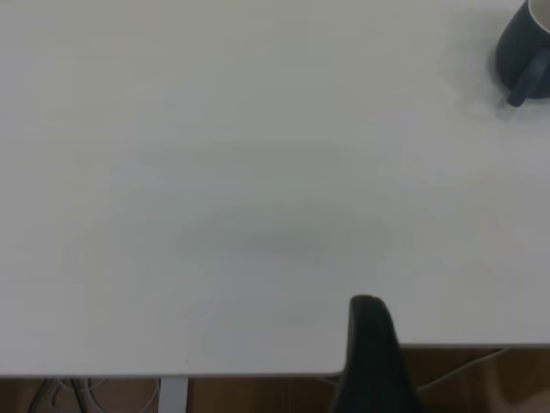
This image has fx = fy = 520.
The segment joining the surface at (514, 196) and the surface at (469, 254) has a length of eight centimetres.
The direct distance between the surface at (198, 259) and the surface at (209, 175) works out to nine centimetres.
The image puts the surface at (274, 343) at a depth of forty-seven centimetres.
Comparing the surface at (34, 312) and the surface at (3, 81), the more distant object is the surface at (3, 81).
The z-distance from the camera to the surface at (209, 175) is fifty-three centimetres.
